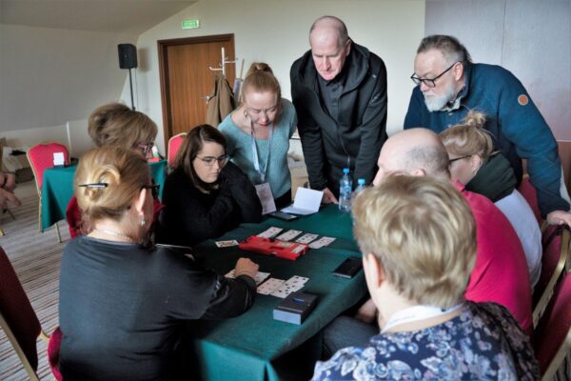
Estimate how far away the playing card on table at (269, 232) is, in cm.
215.8
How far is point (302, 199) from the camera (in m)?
2.557
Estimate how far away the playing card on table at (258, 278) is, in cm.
168.0
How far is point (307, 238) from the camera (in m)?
2.094
